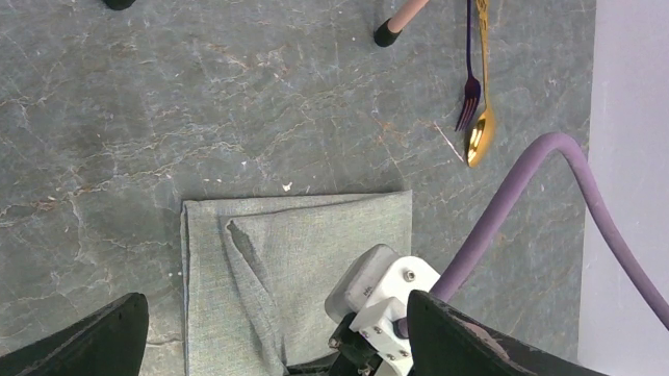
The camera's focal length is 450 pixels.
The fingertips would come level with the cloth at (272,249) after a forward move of 16 cm.
